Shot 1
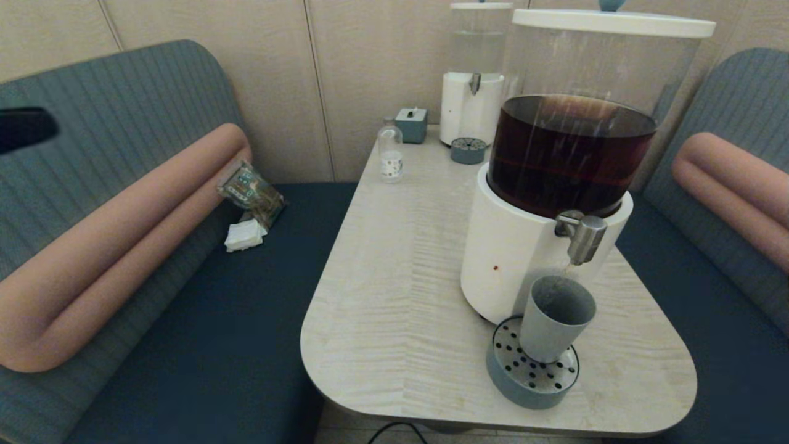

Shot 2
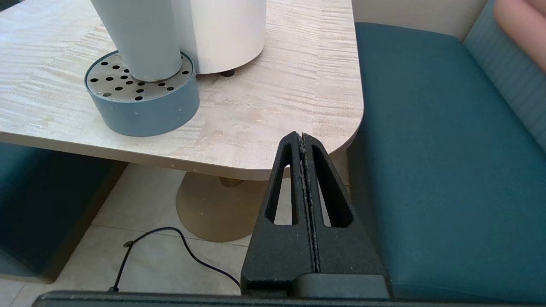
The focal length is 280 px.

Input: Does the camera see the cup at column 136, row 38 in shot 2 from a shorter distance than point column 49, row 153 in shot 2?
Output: yep
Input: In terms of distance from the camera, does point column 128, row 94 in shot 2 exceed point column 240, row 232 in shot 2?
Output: nope
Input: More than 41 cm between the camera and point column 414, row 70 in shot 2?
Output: yep
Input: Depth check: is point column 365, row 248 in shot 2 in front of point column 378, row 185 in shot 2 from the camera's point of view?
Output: yep
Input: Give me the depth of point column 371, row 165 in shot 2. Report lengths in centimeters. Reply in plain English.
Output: 71.2 cm or so.
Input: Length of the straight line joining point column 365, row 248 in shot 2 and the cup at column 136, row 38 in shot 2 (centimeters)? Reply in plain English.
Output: The distance is about 28.5 cm.
